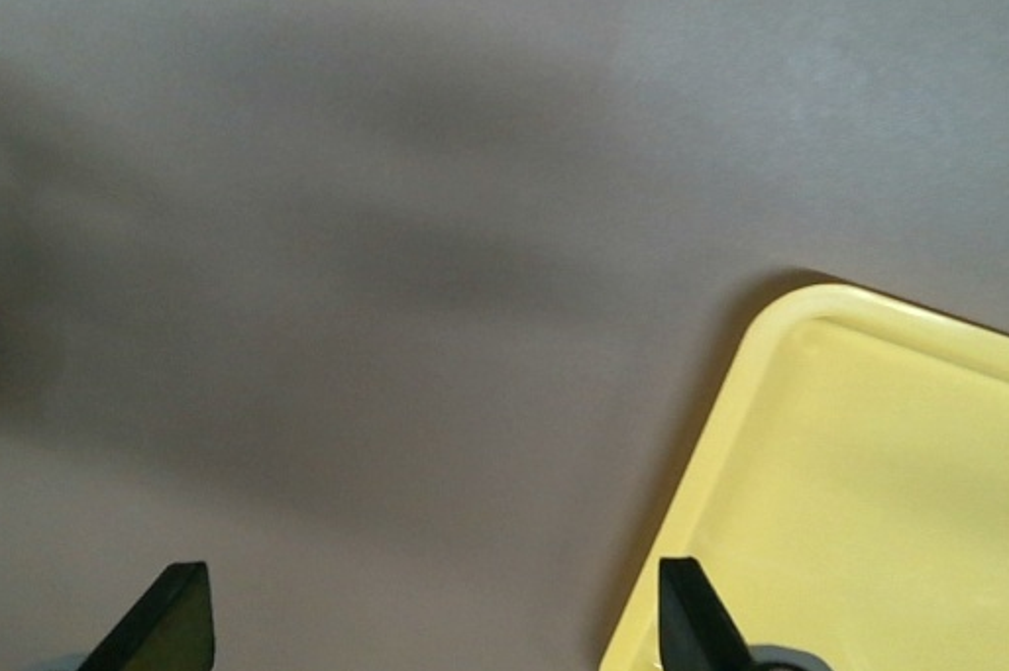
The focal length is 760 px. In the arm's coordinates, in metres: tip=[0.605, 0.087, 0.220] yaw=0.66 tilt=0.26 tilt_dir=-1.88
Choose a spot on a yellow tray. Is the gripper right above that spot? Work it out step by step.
Yellow tray: at (888, 507)
Going straight down, the gripper lands at: (554, 302)
Offset right in the image ≈ 0.165 m
Offset up in the image ≈ -0.098 m
Image right, in the arm's axes = (cos(yaw), sin(yaw)) = (cos(0.66), sin(0.66)) = (0.790, 0.613)
Image up, in the arm's axes = (-sin(yaw), cos(yaw)) = (-0.613, 0.790)
Move = offset right × image right + offset up × image up = 0.165 × (0.790, 0.613) + (-0.098) × (-0.613, 0.790) = (0.190, 0.024) m
New position = tip + move = (0.605, 0.087) + (0.190, 0.024) = (0.795, 0.111) m
Distance to move = √(0.190² + 0.024²) = 0.192 m
Lined up (within 0.02 m)? 0.192 ≥ 0.02, so no
